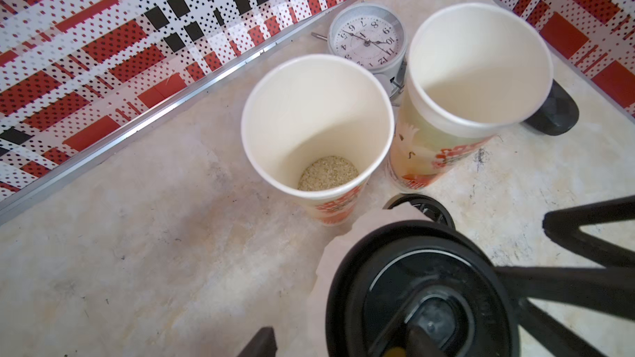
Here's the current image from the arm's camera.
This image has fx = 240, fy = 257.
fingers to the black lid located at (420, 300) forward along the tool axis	7mm
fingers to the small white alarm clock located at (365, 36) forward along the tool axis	310mm
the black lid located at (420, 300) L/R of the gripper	right
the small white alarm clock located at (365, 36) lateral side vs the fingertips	right
